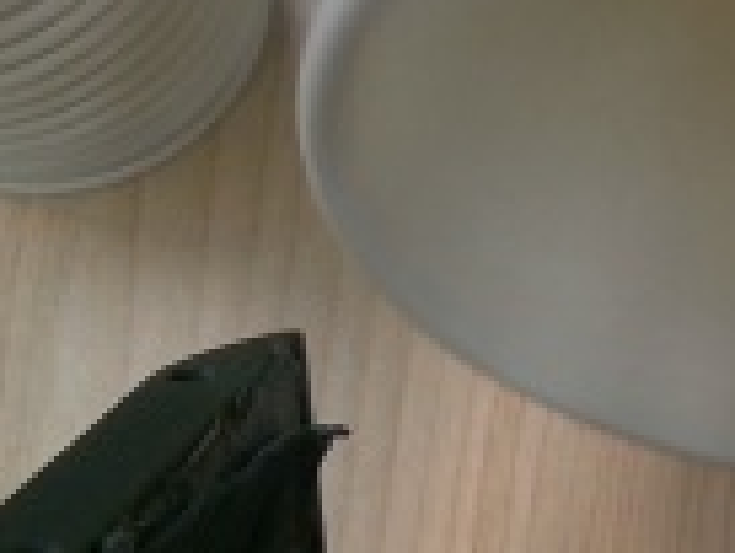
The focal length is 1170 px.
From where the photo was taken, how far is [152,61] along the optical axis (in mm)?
183

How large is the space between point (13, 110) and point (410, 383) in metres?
0.069

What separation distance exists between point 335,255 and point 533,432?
0.044 m

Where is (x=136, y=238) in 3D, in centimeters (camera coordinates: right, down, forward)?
(-3.6, -0.6, 20.6)

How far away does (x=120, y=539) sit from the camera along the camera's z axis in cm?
7.4

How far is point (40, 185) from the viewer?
0.205m

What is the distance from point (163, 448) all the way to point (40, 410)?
0.410 ft

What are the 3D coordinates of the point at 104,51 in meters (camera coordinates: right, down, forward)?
(-0.033, -0.030, 0.172)

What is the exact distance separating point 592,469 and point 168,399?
11.2 cm

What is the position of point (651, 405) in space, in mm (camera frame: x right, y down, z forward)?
(25, 11, 101)

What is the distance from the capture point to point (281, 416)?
96 mm

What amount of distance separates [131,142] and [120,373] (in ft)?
0.120

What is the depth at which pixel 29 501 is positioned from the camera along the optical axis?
0.078m

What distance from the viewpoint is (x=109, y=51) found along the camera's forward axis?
0.570 feet

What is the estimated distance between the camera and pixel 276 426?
0.095 m

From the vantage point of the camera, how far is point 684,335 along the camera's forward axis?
9.7cm

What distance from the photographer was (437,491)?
0.191 meters

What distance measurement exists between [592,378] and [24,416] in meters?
0.125
